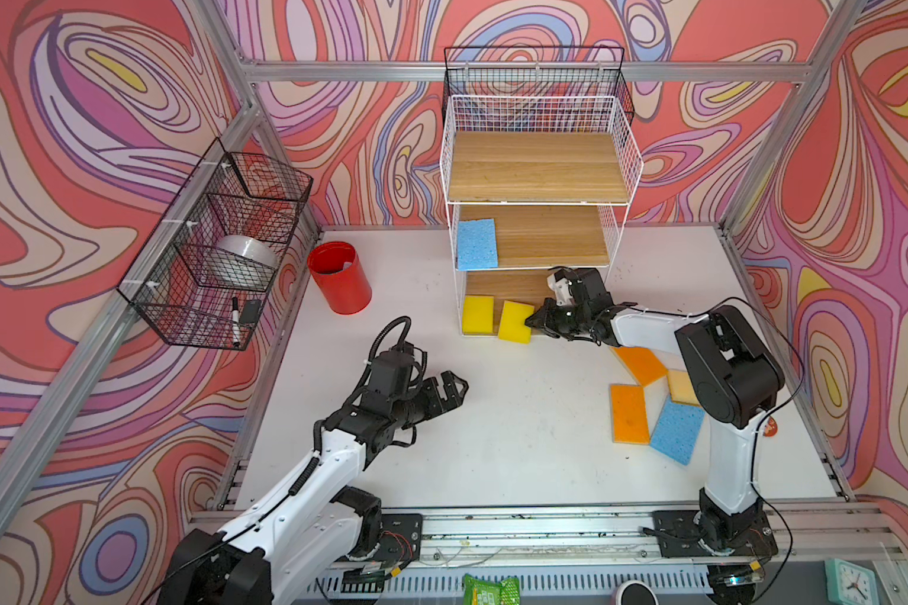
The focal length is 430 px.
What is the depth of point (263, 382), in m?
0.978
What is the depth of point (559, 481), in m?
0.807
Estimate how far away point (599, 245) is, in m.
0.851
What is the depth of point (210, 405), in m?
0.826
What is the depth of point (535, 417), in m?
0.887
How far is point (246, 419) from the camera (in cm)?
92.8
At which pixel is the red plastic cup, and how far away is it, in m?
(338, 273), 0.940 m
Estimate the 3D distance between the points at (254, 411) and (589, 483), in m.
0.716
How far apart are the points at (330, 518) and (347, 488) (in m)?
0.081
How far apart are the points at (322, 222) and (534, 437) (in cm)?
85.0
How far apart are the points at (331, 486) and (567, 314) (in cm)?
51.4
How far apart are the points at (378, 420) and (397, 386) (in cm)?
6.5
